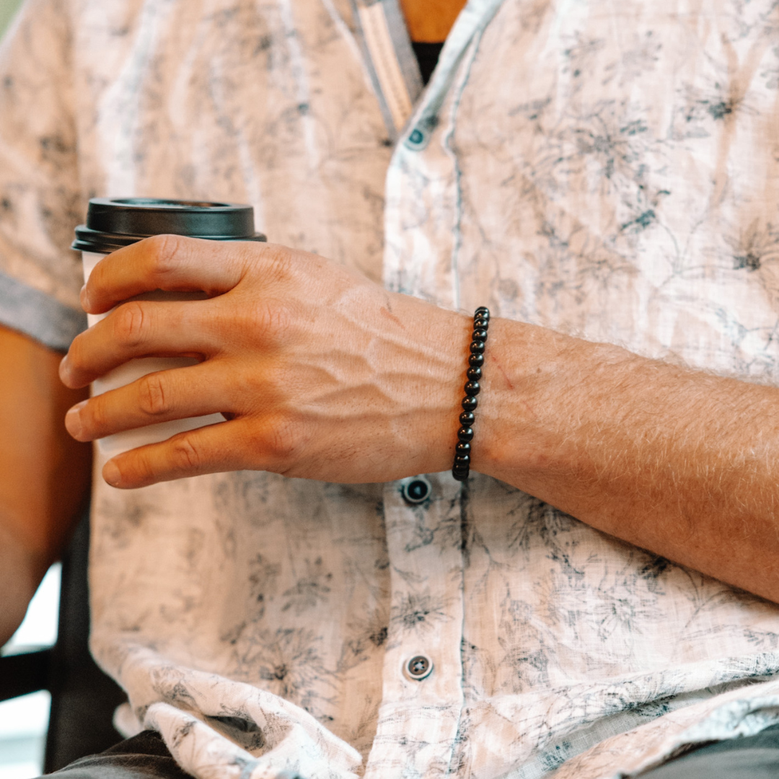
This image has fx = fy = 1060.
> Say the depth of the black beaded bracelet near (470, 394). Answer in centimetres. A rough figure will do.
Close to 45 cm.
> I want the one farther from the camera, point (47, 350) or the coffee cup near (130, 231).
point (47, 350)
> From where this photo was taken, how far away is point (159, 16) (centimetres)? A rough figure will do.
The depth is 57 cm.
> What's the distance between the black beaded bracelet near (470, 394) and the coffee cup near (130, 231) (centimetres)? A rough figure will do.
About 15 cm.
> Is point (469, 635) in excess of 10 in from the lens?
yes
